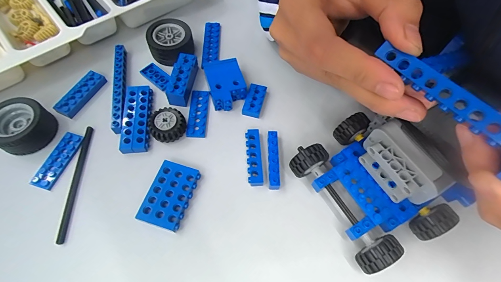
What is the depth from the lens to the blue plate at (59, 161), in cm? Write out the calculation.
Edge pixels: (77, 134), (39, 187)
Actual span across the view ≈ 5.2 cm
Apparent span = √((77 − 39)² + (187 − 134)²) = 65 px
Focal length ≈ 270 px
Distance from the camera = focal length × actual span / apparent span = 270 × 5.2 / 65 = 21.6 cm
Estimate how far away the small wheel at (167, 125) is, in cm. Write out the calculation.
Edge pixels: (148, 125), (186, 125)
Actual span across the view ≈ 3.3 cm
Apparent span = 186 − 148 = 38 px
Distance from the camera = focal length × actual span / apparent span = 270 × 3.3 / 38 = 23.4 cm
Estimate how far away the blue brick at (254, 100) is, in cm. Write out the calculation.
Edge pixels: (259, 84), (249, 116)
Actual span across the view ≈ 3.1 cm
Apparent span = √((259 − 249)² + (116 − 84)²) = 34 px
Distance from the camera = focal length × actual span / apparent span = 270 × 3.1 / 34 = 24.6 cm
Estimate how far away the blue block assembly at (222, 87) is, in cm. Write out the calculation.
Edge pixels: (216, 60), (231, 109)
Actual span across the view ≈ 4.8 cm
Apparent span = √((231 − 216)² + (109 − 60)²) = 51 px
Distance from the camera = focal length × actual span / apparent span = 270 × 4.8 / 51 = 25.4 cm
